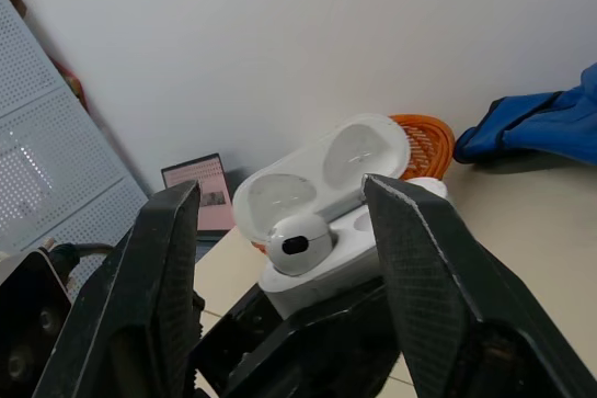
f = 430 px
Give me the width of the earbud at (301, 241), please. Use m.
~0.017 meters

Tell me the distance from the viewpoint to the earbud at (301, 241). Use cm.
~10.4 centimeters

